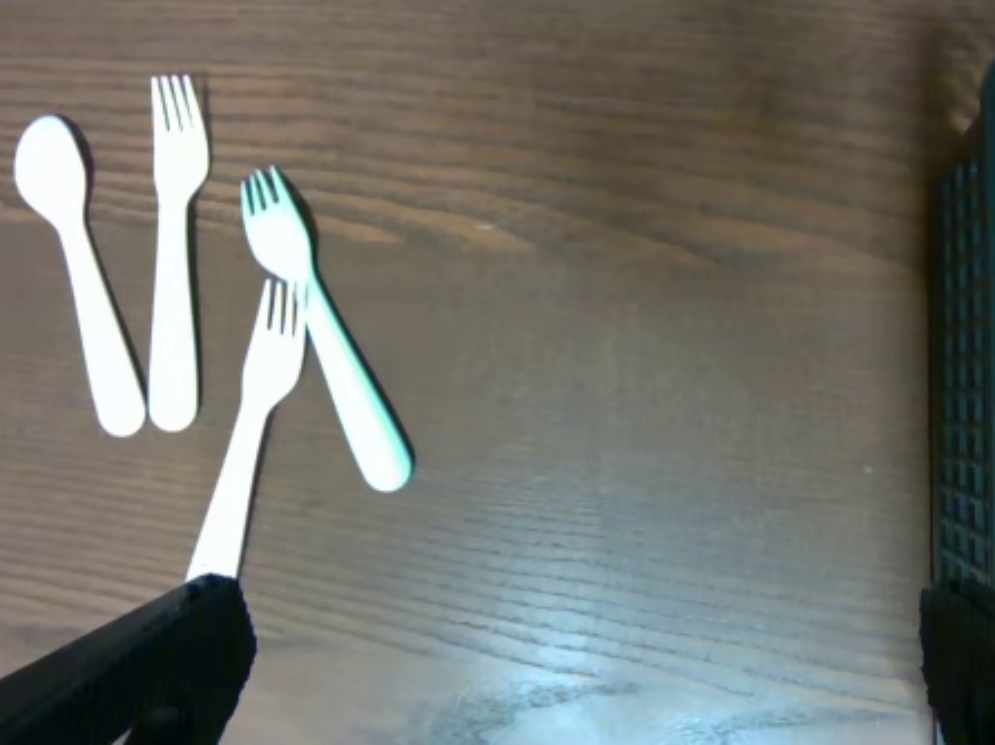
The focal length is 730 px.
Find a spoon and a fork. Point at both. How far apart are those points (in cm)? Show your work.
Spoon: at (52, 170), depth ≈ 34.5 cm
Fork: at (181, 143), depth ≈ 34.1 cm
Gap in the image plane ≈ 6.6 cm
Depth gap = 34.5 - 34.1 = 0.4 cm
Distance = sqrt(gap in the image plane^2 + depth gap^2) = sqrt(6.6^2 + 0.4^2) = 6.6 cm
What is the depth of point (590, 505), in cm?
31.3
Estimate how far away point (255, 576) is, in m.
0.326
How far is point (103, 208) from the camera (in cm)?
34.4
